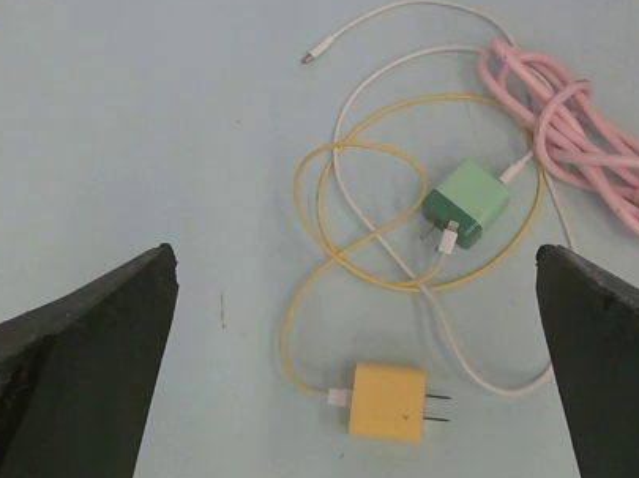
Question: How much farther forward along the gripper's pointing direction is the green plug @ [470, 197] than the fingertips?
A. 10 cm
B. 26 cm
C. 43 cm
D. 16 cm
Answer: D. 16 cm

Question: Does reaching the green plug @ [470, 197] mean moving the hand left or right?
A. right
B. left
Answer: A. right

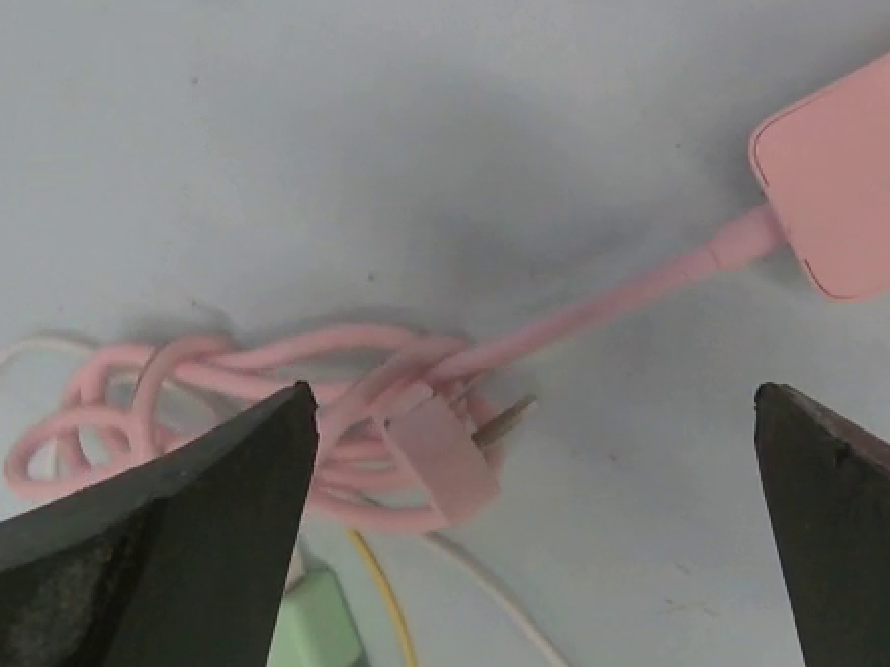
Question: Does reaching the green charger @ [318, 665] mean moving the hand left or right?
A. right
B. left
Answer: B. left

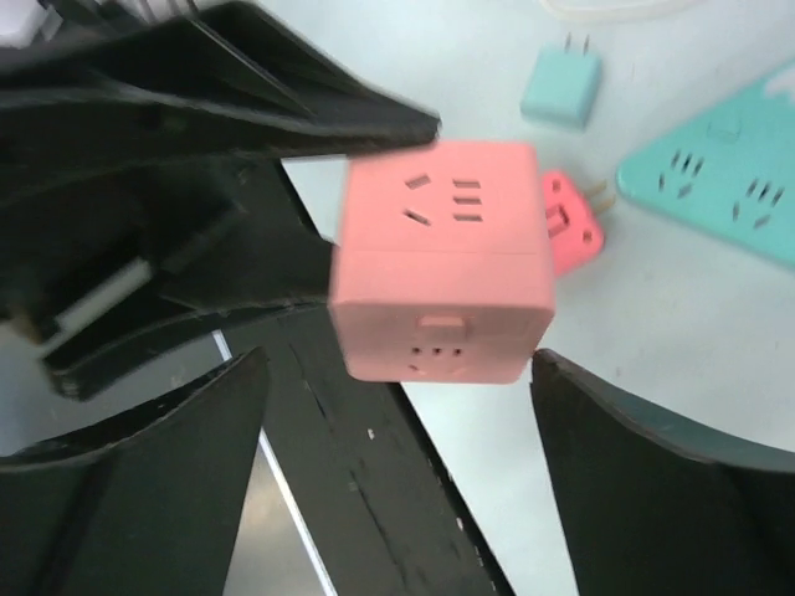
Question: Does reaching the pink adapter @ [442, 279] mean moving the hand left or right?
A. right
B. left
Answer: A. right

